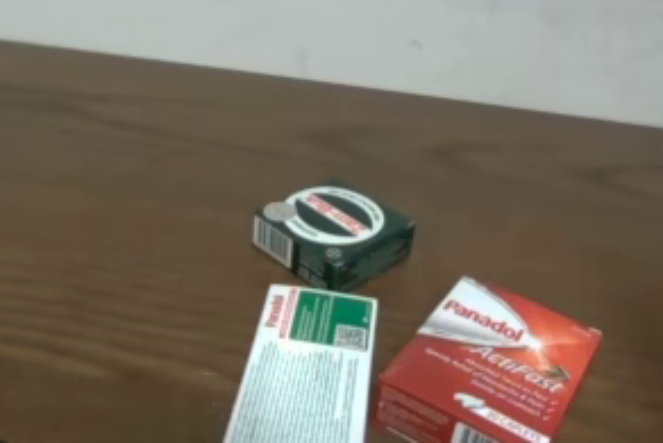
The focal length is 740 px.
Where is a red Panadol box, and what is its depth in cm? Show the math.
Position in the image: (482, 378)
Edge pixels: (408, 347), (561, 417)
Apparent size = sqrt((561 - 408)^2 + (417 - 347)^2) = 168 px
Physical size: about 6.7 cm
Distance from the camera = focal length * physical size / apparent size = 740 * 6.7 / 168 = 29.5 cm
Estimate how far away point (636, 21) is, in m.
0.57
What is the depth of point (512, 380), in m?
0.30
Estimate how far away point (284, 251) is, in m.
0.39
